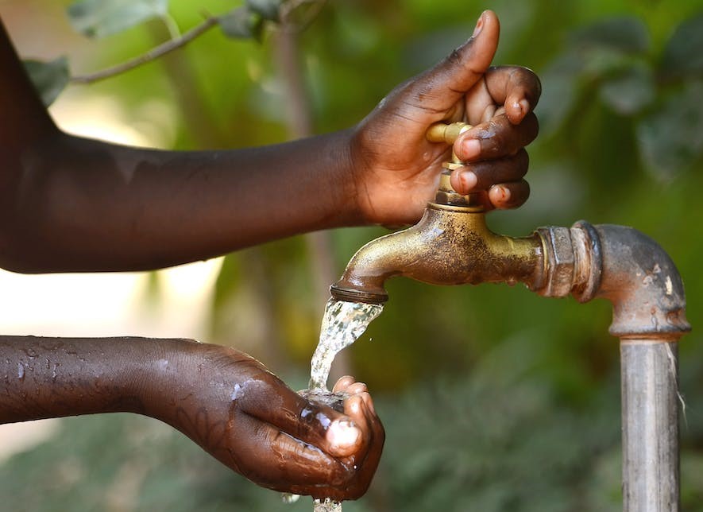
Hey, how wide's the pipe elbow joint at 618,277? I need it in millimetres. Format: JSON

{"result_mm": 42}

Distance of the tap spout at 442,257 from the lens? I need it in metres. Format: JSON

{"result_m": 0.58}

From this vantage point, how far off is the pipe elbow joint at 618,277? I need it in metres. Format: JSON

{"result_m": 0.59}

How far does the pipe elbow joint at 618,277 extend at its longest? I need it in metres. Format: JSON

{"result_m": 0.07}

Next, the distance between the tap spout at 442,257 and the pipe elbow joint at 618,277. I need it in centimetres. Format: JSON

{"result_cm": 7}

